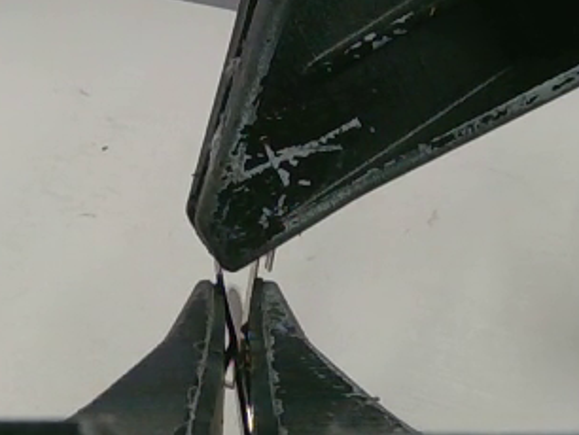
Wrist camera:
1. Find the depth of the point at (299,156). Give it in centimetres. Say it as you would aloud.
fourteen centimetres
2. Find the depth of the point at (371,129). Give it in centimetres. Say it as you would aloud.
fourteen centimetres
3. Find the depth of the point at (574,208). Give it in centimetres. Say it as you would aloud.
fifty-seven centimetres
